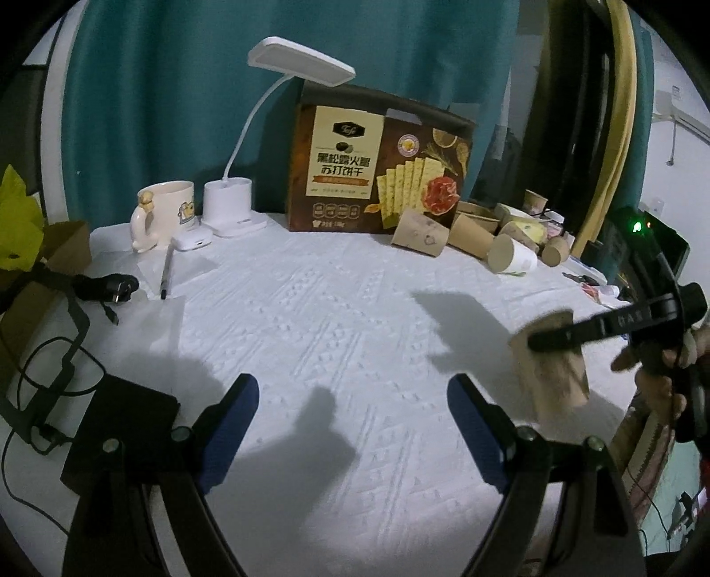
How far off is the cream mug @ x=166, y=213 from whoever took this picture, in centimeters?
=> 33 cm
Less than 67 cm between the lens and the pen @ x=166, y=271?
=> yes
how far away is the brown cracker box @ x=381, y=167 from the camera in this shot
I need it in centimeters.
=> 43 cm
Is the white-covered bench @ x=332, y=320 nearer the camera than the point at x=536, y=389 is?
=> no
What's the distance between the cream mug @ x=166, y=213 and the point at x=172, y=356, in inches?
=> 10 in
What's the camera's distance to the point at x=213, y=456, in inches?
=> 3 in
